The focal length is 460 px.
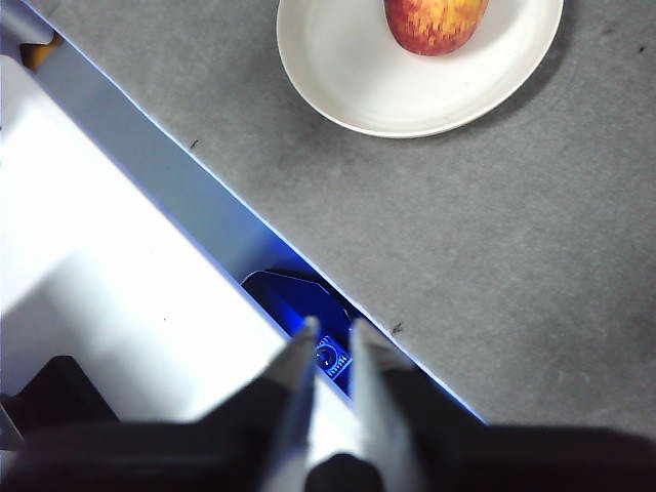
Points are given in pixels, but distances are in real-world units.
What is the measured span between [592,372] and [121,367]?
0.33 metres

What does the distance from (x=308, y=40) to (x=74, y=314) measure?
0.29m

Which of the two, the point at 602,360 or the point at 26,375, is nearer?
the point at 602,360

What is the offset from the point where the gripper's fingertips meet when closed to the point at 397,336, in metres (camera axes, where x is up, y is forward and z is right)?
(-0.036, 0.176, 0.041)

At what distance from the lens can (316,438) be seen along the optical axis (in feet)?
1.08

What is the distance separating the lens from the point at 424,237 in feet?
1.05

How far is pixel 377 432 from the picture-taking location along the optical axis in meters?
0.10

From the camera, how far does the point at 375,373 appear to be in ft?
0.32

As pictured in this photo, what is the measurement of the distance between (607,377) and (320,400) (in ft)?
0.60

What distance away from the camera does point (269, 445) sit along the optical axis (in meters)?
0.07

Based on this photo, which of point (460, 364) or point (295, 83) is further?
point (295, 83)

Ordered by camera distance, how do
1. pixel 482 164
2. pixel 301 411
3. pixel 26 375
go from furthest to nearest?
1. pixel 26 375
2. pixel 482 164
3. pixel 301 411

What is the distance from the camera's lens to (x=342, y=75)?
0.36 m

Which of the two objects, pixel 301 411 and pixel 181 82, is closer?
pixel 301 411

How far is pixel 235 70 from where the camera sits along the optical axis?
15.06 inches

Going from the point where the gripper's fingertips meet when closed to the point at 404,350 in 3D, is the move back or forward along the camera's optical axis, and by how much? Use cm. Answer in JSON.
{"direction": "forward", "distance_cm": 17.3}

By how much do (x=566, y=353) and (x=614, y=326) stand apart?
3.2 centimetres

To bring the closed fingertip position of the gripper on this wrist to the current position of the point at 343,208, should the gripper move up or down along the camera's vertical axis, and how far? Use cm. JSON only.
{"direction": "up", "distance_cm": 5.2}

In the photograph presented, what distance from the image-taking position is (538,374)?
0.936ft

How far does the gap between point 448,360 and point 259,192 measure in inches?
7.21

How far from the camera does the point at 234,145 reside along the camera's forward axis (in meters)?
0.37

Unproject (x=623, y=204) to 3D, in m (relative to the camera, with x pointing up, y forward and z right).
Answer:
(0.025, 0.293, 0.181)

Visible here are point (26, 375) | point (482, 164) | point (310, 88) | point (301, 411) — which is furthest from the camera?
point (26, 375)

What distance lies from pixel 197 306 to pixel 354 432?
14.7 cm

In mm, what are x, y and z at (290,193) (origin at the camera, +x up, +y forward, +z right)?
(39, 349, -35)

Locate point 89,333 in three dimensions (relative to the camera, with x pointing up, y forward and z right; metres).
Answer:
(-0.071, 0.368, -0.195)

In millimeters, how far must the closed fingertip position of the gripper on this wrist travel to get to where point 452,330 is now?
187
